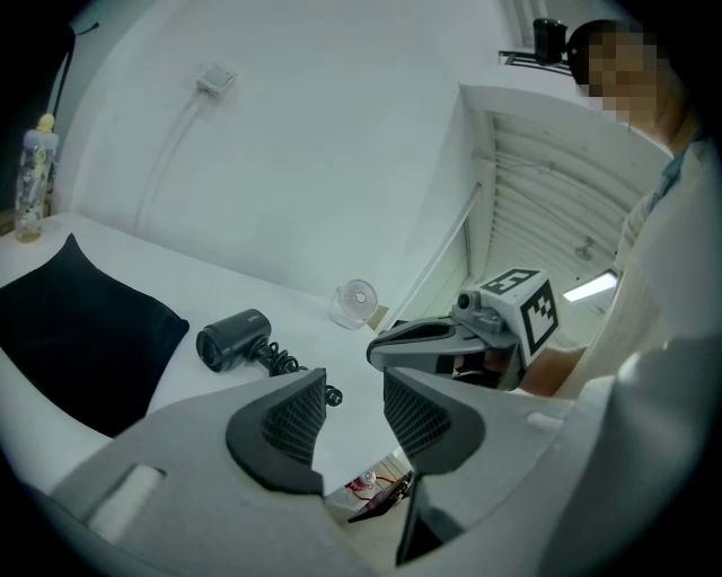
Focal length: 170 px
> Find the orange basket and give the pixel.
This image doesn't seem to have an orange basket in it.
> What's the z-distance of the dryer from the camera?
About 21.3 cm from the camera.
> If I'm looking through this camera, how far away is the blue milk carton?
I don't see the blue milk carton anywhere in the frame.
